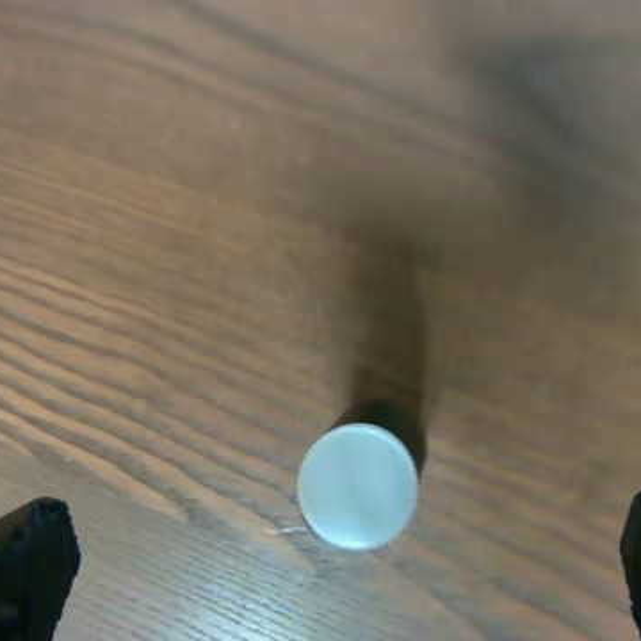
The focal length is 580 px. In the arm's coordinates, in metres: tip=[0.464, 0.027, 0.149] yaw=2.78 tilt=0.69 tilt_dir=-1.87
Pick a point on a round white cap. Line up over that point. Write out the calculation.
Round white cap: pixel (358, 485)
Going straight down, the gripper lands at: (339, 505)
Offset right in the image ≈ 0.005 m
Offset up in the image ≈ 0.005 m
Image right, in the arm's axes = (cos(yaw), sin(yaw)) = (cos(2.78), sin(2.78)) = (-0.935, 0.354)
Image up, in the arm's axes = (-sin(yaw), cos(yaw)) = (-0.354, -0.935)
Move = offset right × image right + offset up × image up = 0.005 × (-0.935, 0.354) + 0.005 × (-0.354, -0.935) = (-0.006, -0.003) m
New position = tip + move = (0.464, 0.027) + (-0.006, -0.003) = (0.458, 0.024) m
Length of the move = √((-0.006)² + (-0.003)²) = 0.007 m
Lined up already (within 0.02 m)? 0.007 < 0.02, so yes
